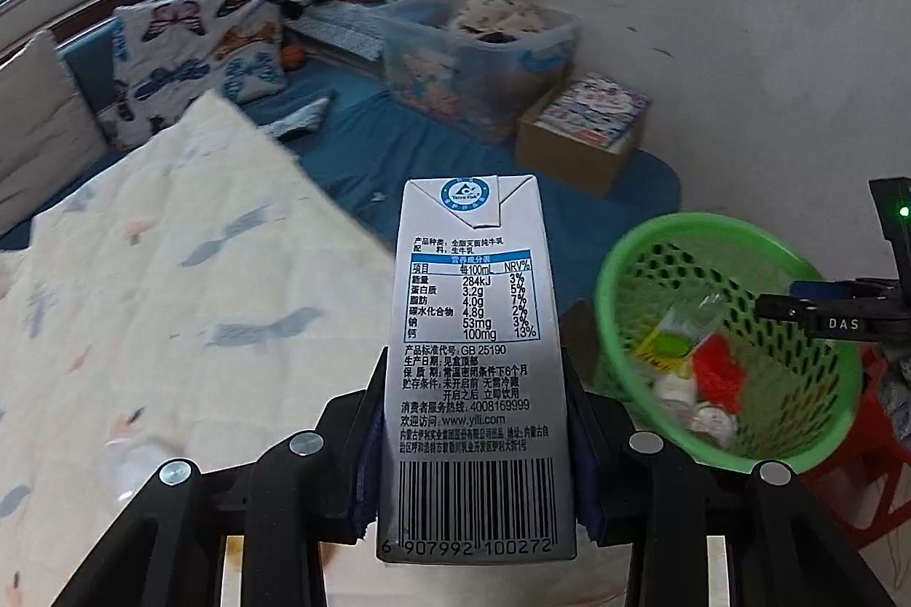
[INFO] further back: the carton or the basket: the basket
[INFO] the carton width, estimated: 41 mm
